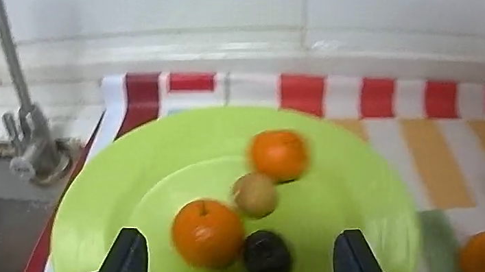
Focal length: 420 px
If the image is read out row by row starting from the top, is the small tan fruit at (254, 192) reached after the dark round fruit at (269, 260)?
no

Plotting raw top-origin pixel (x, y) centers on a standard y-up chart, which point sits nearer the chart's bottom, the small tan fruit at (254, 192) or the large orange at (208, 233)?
the small tan fruit

